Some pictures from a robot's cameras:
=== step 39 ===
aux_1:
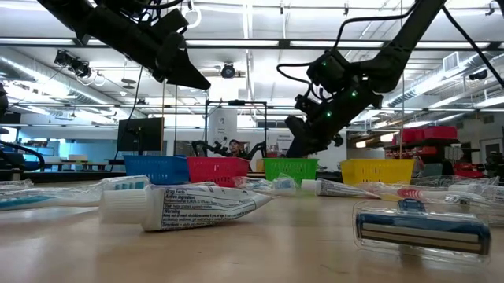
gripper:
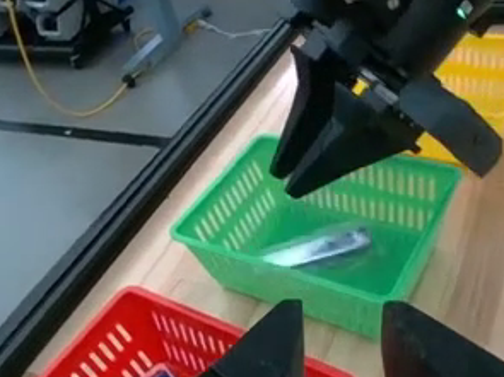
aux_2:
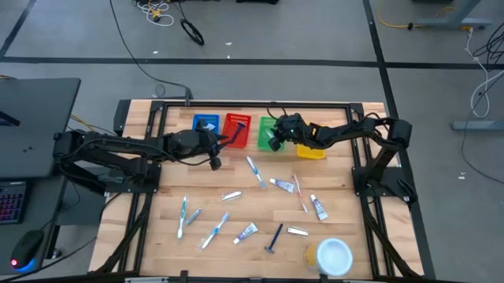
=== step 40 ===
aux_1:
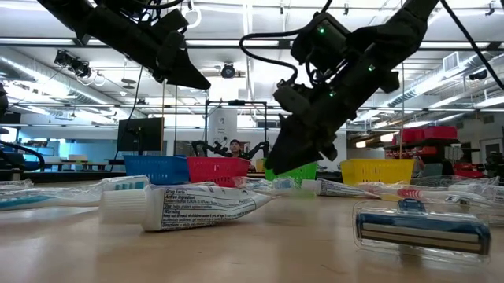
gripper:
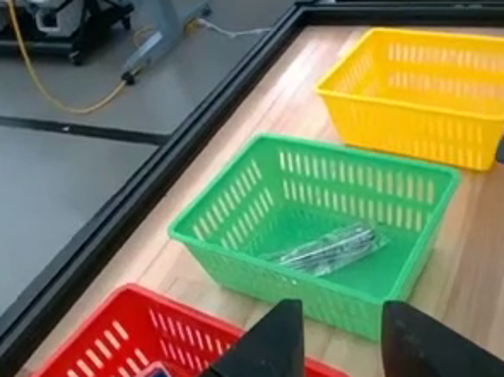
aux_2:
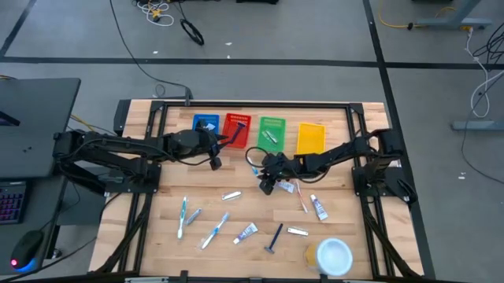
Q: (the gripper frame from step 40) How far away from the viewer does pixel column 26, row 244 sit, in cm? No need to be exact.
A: 192 centimetres
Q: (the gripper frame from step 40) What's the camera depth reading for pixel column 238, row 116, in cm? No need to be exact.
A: 54 centimetres
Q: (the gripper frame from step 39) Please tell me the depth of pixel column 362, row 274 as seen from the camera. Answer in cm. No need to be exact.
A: 35 centimetres
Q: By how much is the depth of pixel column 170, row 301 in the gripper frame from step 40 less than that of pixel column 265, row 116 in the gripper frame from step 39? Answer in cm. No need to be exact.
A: 24 centimetres
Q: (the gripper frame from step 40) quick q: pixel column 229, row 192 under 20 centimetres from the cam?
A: no
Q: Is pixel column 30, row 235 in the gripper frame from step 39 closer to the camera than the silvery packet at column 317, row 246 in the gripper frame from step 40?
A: no
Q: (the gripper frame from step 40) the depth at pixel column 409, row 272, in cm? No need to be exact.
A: 28 centimetres
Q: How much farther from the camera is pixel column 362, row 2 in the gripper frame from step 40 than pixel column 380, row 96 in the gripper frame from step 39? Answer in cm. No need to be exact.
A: 36 centimetres
